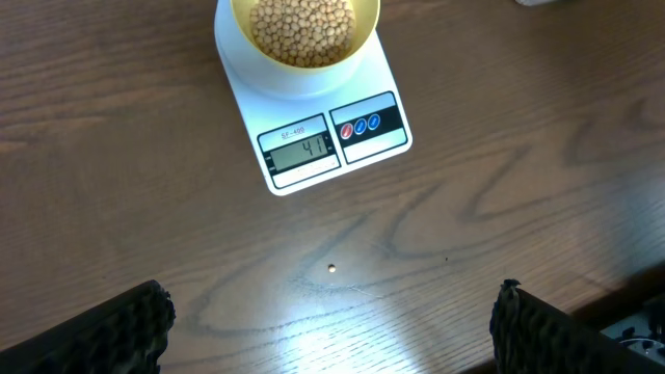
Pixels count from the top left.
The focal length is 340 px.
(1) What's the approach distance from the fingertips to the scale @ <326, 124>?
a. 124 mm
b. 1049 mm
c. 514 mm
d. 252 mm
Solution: d
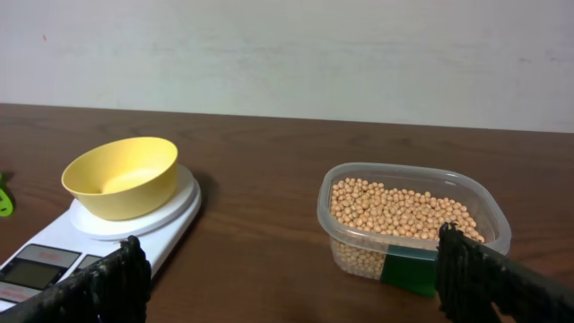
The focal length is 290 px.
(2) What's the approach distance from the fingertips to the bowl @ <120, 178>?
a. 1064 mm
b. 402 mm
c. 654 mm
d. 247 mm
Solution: d
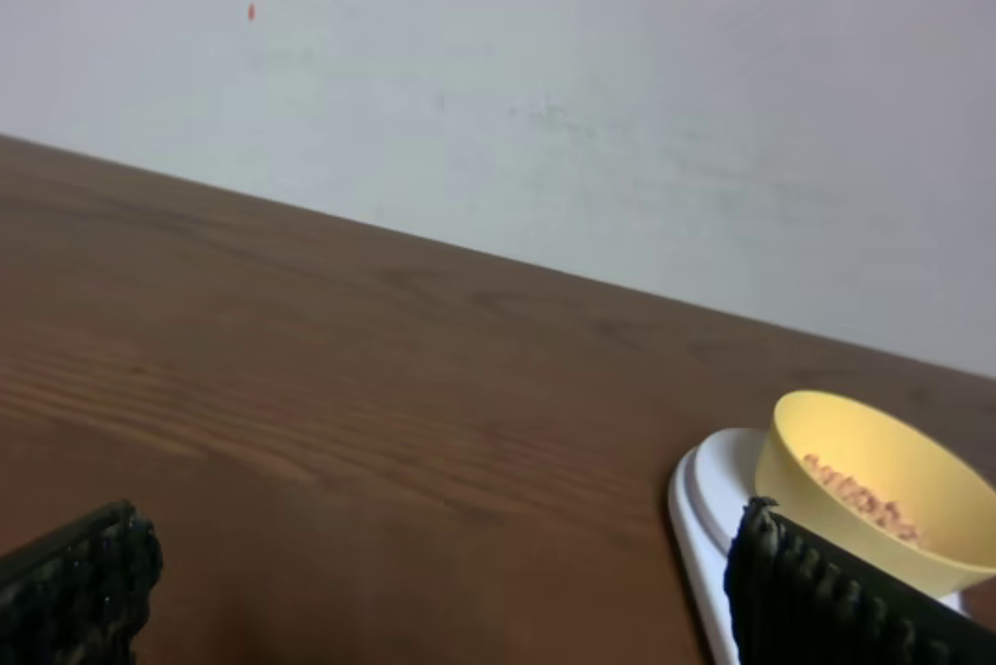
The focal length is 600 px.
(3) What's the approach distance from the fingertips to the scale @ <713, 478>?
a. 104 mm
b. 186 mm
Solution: b
